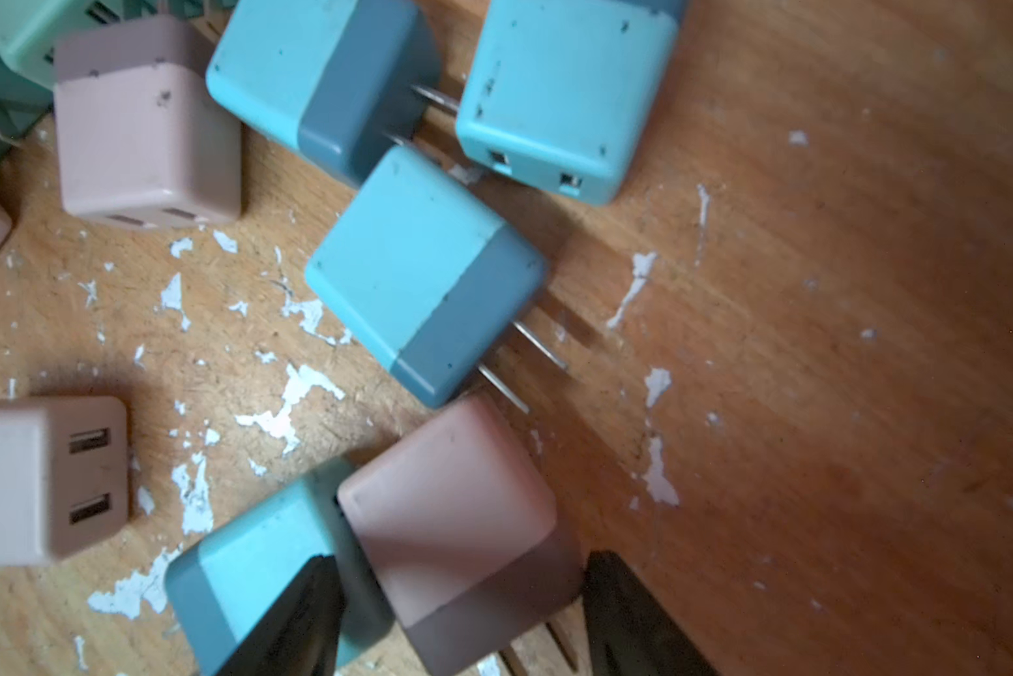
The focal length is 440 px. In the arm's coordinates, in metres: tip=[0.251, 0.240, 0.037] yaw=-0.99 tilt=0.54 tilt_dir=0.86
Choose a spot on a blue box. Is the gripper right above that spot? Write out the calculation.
Blue box: at (420, 270)
Where the gripper would land: (464, 577)
Error right in the image ≈ -0.009 m
Error up in the image ≈ 0.062 m
Image right, in the arm's axes = (cos(yaw), sin(yaw)) = (cos(-0.99), sin(-0.99)) = (0.549, -0.836)
Image up, in the arm's axes = (-sin(yaw), cos(yaw)) = (0.836, 0.549)
Move = error right · image right + error up · image up = -0.009 · (0.549, -0.836) + 0.062 · (0.836, 0.549) = (0.047, 0.042) m
New position = tip + move = (0.251, 0.240) + (0.047, 0.042) = (0.298, 0.282) m
Length of the move = √(0.047² + 0.042²) = 0.063 m
Lined up (within 0.02 m)? 0.063 ≥ 0.02, so no
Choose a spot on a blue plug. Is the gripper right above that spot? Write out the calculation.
Blue plug: at (325, 55)
Where the gripper would land: (464, 577)
Error right in the image ≈ -0.032 m
Error up in the image ≈ 0.110 m
Image right, in the arm's axes = (cos(yaw), sin(yaw)) = (cos(-0.99), sin(-0.99)) = (0.549, -0.836)
Image up, in the arm's axes = (-sin(yaw), cos(yaw)) = (0.836, 0.549)
Move = error right · image right + error up · image up = -0.032 · (0.549, -0.836) + 0.110 · (0.836, 0.549) = (0.074, 0.087) m
New position = tip + move = (0.251, 0.240) + (0.074, 0.087) = (0.325, 0.327) m
Length of the move = √(0.074² + 0.087²) = 0.114 m
Lined up (within 0.02 m)? 0.114 ≥ 0.02, so no
